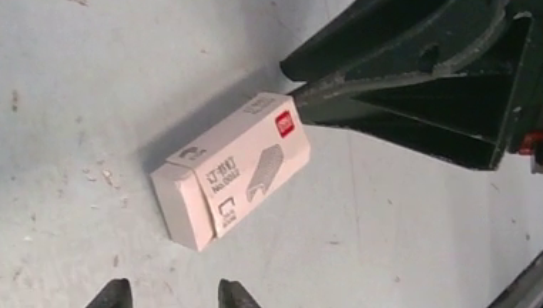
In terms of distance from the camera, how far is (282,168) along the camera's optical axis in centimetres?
23.4

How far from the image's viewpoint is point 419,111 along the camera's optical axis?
217 mm

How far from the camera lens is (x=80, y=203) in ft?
0.620

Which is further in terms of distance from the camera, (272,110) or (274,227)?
(274,227)

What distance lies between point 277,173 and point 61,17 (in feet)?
0.310

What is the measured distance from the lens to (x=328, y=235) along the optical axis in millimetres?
288

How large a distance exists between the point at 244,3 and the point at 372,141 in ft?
0.346

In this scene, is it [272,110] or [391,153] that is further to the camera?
[391,153]

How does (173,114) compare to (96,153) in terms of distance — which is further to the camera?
(173,114)

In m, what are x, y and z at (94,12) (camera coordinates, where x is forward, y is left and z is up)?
(0.191, 0.055, 0.044)

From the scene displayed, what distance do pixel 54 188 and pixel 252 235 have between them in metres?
0.093

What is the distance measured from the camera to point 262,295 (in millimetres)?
257

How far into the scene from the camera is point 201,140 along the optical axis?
21.8 centimetres

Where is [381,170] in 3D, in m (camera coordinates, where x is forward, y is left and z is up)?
(0.318, -0.053, -0.009)

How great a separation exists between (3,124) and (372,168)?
0.191 meters

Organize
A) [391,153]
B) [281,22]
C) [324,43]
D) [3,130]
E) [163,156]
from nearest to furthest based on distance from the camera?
[3,130] < [163,156] < [324,43] < [281,22] < [391,153]

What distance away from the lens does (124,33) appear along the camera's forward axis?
19.9 centimetres

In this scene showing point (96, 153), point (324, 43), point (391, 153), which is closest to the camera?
point (96, 153)

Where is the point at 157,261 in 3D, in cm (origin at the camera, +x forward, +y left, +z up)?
(21.3, 4.1, -3.8)

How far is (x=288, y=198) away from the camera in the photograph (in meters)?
0.266

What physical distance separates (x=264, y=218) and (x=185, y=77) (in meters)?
0.070

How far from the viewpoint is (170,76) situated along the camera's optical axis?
0.214 meters

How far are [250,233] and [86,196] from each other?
8.0cm
